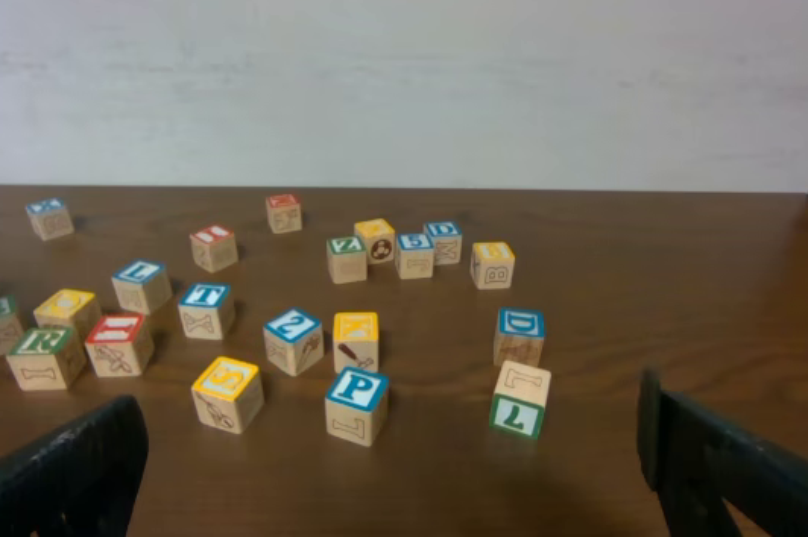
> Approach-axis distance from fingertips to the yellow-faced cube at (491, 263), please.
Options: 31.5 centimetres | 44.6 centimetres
31.5 centimetres
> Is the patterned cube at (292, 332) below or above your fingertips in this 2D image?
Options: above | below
above
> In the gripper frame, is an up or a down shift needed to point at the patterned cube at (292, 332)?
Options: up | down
down
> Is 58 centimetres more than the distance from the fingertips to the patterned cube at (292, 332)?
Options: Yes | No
Yes
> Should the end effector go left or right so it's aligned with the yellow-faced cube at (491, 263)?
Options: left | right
right
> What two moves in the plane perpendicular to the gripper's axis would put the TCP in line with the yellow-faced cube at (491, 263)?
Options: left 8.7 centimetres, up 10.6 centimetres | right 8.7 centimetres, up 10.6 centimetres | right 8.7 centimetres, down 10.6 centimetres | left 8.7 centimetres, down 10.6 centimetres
right 8.7 centimetres, down 10.6 centimetres
